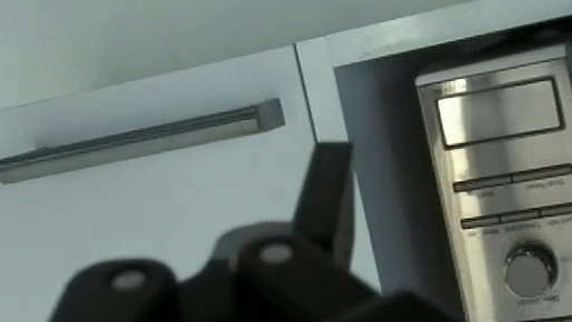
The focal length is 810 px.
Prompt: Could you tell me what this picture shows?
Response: A dark, blurry gripper is in front of a white cabinet with a long metal handle, next to a silver appliance that looks like a microwave sitting in a recess.

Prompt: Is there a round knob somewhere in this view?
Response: Yes, there is a round knob on the appliance at the right.

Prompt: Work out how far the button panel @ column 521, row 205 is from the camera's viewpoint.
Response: 44.4 cm.

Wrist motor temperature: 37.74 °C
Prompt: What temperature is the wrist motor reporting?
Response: The wrist motor is reporting 37.74 °C.

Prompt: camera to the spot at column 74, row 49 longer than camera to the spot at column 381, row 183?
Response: Yes.

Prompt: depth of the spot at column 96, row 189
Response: 52.6 cm.

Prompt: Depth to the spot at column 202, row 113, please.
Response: 49.3 cm.

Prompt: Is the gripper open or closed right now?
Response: It looks closed.

